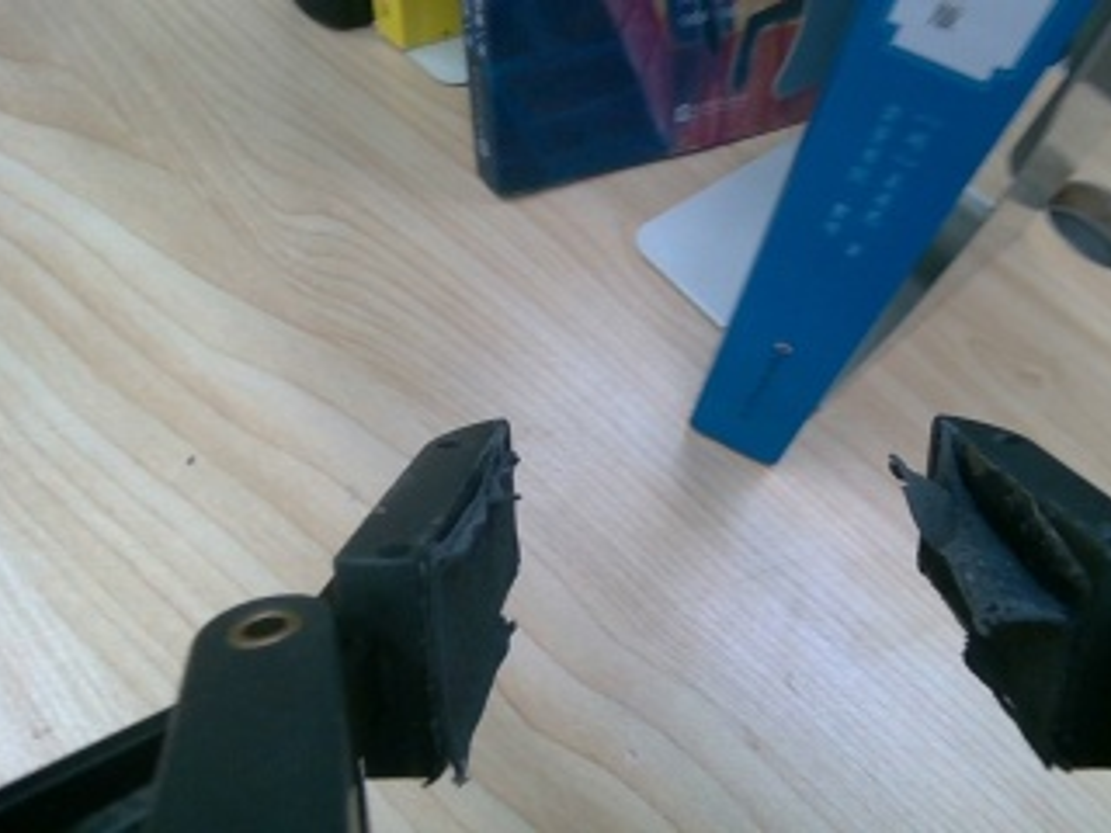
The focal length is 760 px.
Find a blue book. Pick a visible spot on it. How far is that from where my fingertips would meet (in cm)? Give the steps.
Where the fingertips would meet: at (718, 460), depth ≈ 11.2 cm
Blue book: at (942, 60), depth ≈ 11.1 cm
Ahead = object depth − fingertip depth = 11.1 − 11.2 = -0.1 cm
Right of the fingertips ≈ 3.3 cm
Down from the fingertips ≈ -5.9 cm
Straight-line distance = √(ahead² + right² + down²) = √((-0.1)² + 3.3² + (-5.9)²) = 6.8 cm
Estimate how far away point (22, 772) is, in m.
0.146
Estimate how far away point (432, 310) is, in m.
0.218
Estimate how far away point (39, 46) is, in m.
0.238
